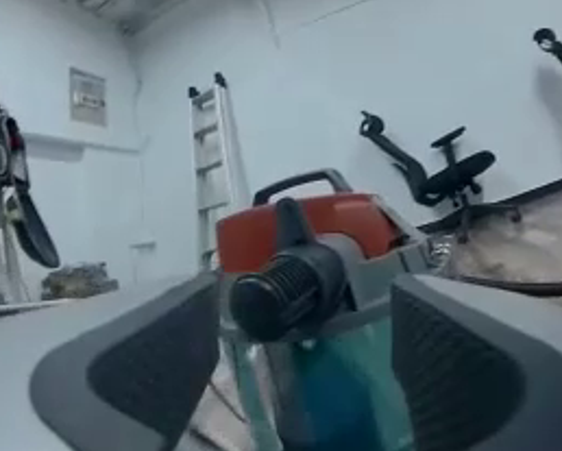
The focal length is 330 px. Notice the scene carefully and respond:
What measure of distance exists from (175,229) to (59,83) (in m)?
1.918

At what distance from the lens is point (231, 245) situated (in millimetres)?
398

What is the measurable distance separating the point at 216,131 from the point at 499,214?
2.659m

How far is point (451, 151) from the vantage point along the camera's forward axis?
2427 mm

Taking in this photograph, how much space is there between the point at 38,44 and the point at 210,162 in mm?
2089

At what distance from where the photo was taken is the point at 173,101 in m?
3.491

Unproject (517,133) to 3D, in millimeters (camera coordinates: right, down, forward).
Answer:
(1988, -660, 2311)

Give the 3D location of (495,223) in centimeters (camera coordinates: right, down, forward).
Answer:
(150.2, 5.5, 211.1)

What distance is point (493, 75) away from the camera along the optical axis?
230.4 cm

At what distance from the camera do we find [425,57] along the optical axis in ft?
8.189

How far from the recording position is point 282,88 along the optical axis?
301.5cm

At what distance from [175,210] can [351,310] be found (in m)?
3.460

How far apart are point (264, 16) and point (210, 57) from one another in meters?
0.773

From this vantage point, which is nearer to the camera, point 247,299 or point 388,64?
point 247,299

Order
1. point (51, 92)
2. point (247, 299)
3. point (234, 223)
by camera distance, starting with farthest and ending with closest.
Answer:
point (51, 92) > point (234, 223) > point (247, 299)

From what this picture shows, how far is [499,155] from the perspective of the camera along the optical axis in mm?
2396

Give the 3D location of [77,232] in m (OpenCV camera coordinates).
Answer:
(-1.907, 0.143, 2.922)

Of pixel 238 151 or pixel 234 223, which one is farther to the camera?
pixel 238 151

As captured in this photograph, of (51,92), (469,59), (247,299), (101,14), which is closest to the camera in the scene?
(247,299)

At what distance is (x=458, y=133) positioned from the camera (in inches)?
91.28

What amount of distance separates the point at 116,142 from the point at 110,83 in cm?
71.0

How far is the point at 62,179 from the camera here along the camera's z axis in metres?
2.805

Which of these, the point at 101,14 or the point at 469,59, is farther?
the point at 101,14
